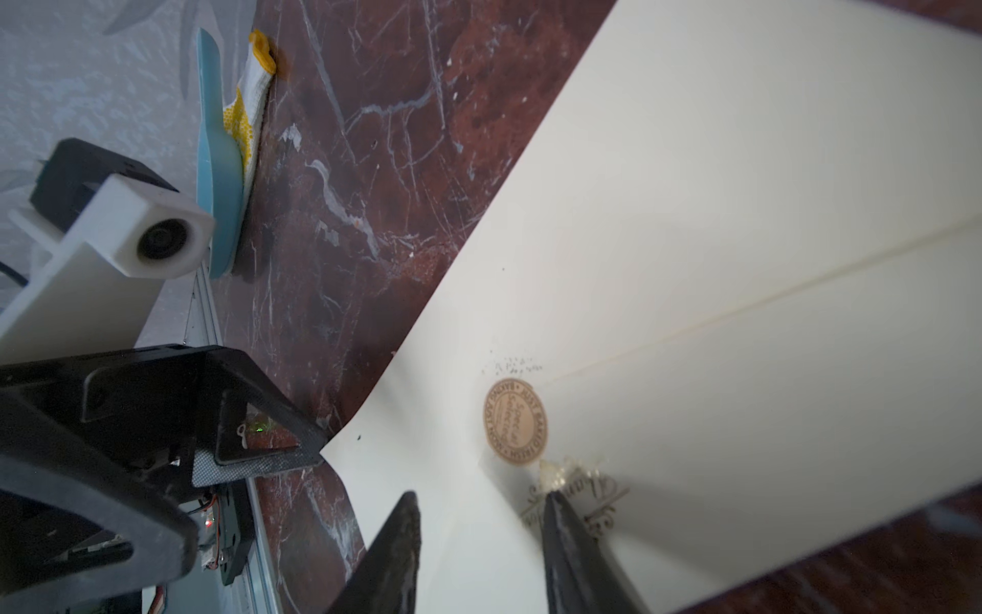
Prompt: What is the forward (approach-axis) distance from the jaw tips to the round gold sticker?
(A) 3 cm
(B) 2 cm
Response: B

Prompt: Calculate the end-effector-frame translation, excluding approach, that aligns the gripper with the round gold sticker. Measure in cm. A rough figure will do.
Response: right 1 cm; up 1 cm

